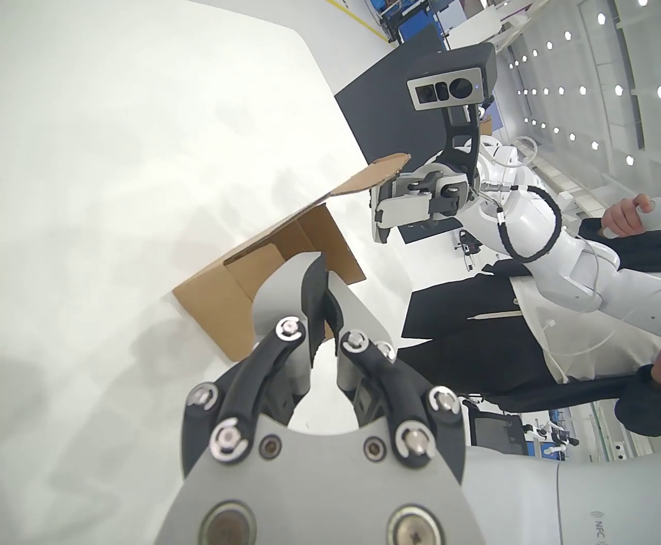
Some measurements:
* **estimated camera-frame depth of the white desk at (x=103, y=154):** 6.8 inches
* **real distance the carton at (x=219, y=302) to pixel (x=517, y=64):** 324.3 inches
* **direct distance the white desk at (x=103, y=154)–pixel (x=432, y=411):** 10.1 inches
